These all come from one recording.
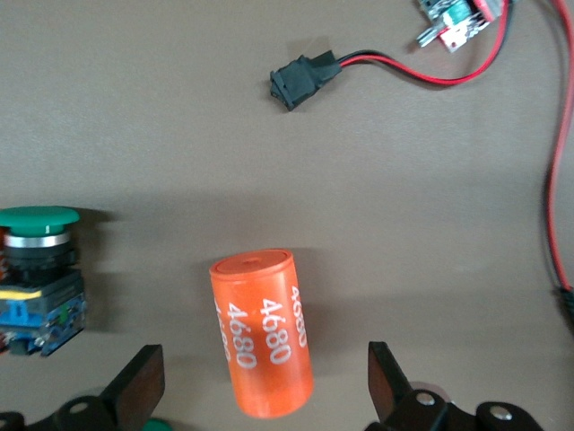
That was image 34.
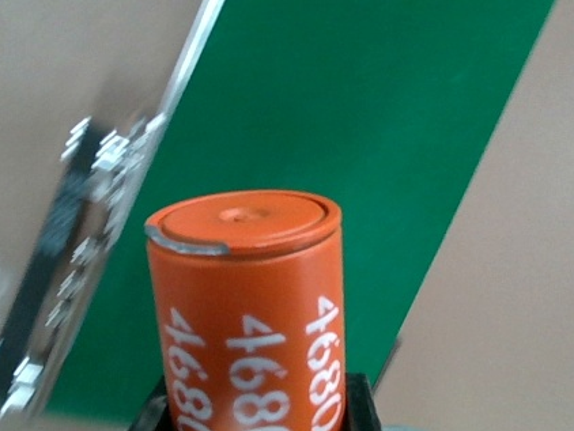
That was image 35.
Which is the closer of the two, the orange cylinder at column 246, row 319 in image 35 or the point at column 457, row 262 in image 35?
The orange cylinder at column 246, row 319 in image 35, I think.
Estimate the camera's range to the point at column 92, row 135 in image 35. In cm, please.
Its depth is about 23.0 cm.
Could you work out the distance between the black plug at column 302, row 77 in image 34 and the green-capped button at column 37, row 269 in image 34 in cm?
About 17.7 cm apart.
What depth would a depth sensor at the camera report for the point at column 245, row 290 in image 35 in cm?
That's 10.6 cm.
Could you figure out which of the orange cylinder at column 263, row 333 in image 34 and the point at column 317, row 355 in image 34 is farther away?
The point at column 317, row 355 in image 34 is farther.
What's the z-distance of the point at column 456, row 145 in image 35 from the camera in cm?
About 25.3 cm from the camera.
